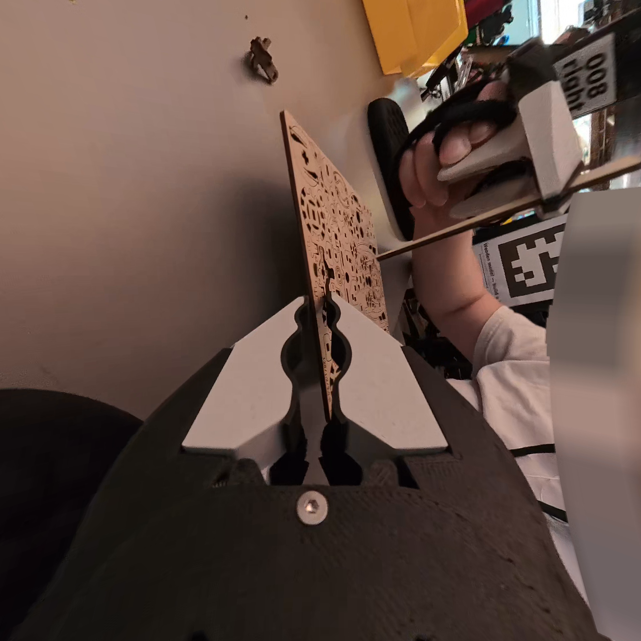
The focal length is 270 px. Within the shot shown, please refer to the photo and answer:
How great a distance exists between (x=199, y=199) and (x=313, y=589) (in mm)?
151

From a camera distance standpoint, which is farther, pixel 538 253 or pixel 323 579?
pixel 538 253

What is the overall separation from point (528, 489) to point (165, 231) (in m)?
0.150

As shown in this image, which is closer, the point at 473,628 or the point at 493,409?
the point at 473,628

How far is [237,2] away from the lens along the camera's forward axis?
0.562 ft

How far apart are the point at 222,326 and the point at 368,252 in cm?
14.7

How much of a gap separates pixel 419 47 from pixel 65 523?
1.773 ft

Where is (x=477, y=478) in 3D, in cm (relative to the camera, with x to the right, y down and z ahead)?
(3.4, 3.4, 5.8)

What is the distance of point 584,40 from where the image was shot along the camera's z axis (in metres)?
0.172

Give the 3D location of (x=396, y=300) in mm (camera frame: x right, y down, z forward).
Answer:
(98, -26, 348)

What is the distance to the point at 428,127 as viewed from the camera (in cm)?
19.8

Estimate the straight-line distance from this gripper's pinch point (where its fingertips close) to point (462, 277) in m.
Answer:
0.310

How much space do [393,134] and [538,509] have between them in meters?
0.407

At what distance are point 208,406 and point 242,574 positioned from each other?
4.0 centimetres

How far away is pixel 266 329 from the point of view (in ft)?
0.345

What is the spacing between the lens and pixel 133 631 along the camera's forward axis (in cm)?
3.8

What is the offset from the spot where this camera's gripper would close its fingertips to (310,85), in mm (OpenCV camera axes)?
(-8, -188, 79)

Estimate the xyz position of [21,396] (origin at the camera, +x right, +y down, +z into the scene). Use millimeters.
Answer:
(-81, 21, 73)

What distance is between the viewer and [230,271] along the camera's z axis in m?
0.145

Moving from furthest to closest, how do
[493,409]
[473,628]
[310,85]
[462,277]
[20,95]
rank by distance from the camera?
[462,277]
[493,409]
[310,85]
[20,95]
[473,628]

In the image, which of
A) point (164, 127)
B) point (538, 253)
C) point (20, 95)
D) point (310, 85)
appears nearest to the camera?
point (20, 95)

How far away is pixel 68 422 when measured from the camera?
7.6cm

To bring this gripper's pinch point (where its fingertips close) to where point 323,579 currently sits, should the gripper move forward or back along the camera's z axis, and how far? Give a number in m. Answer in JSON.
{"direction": "back", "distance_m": 0.111}

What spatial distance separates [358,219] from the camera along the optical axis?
0.727ft

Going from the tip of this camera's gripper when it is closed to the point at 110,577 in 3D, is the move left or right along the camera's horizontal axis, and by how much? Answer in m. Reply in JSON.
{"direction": "left", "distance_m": 0.033}

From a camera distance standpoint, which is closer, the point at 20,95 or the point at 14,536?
the point at 14,536

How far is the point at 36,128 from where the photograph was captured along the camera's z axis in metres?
0.090
